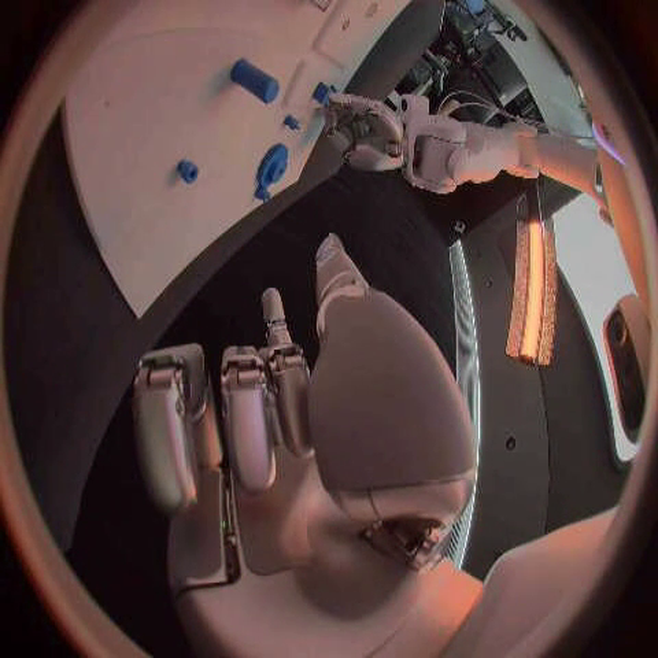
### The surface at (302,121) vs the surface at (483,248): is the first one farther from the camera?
No

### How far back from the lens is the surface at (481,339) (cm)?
133 centimeters

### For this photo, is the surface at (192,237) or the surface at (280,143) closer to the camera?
The surface at (192,237)

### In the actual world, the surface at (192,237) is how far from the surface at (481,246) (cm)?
272 centimeters

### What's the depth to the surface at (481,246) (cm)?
172 centimeters

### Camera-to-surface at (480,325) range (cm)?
140 centimeters

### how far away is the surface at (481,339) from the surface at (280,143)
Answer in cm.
190 centimeters

